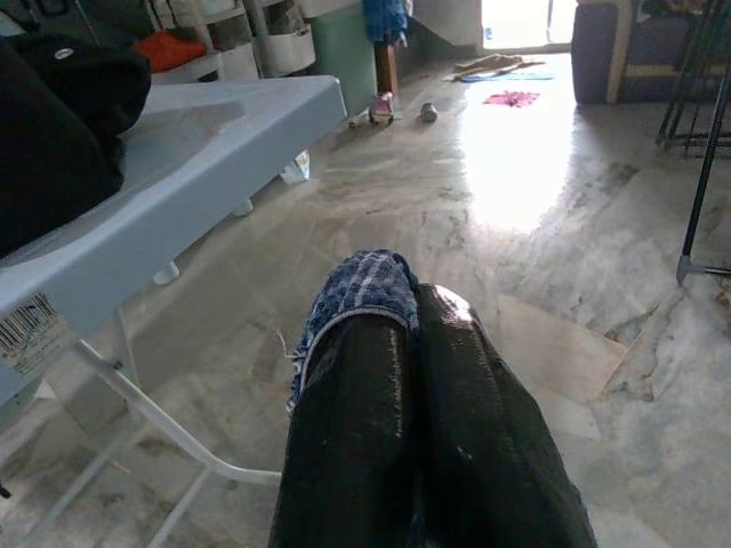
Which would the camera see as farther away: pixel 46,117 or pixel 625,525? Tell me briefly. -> Between pixel 46,117 and pixel 625,525, the object deeper in the scene is pixel 625,525.
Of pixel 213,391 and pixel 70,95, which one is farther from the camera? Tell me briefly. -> As for pixel 70,95 and pixel 213,391, the farther away is pixel 213,391.
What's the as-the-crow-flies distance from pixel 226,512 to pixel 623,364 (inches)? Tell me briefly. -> Straight-line distance, pixel 226,512 to pixel 623,364: 31.3 inches.
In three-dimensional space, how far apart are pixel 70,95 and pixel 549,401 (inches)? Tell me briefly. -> The straight-line distance between pixel 70,95 and pixel 549,401 is 34.0 inches.
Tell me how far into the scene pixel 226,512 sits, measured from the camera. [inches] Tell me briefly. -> The distance between the lens and pixel 226,512 is 31.7 inches.
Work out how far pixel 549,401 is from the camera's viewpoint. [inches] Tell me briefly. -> Pixel 549,401 sits 34.6 inches from the camera.
